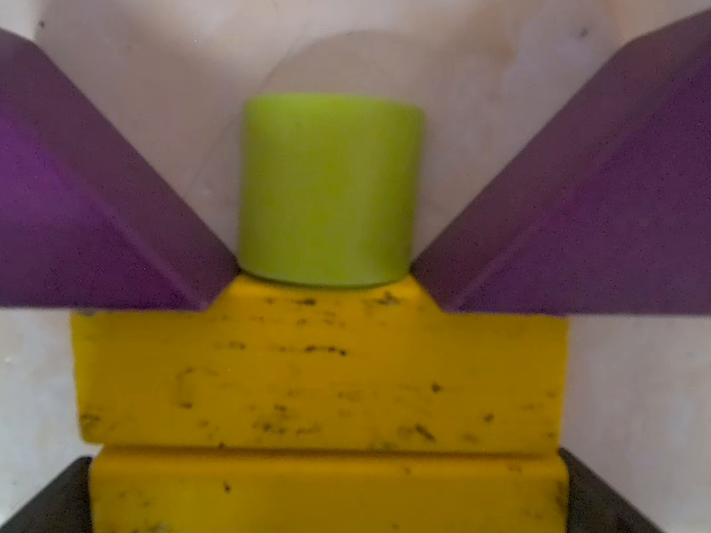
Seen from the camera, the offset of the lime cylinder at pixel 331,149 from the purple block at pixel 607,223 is 0.038 meters left, 0.011 meters up and 0.010 meters forward.
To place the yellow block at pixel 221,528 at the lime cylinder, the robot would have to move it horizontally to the right in the image.
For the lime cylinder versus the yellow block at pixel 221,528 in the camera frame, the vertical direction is up.
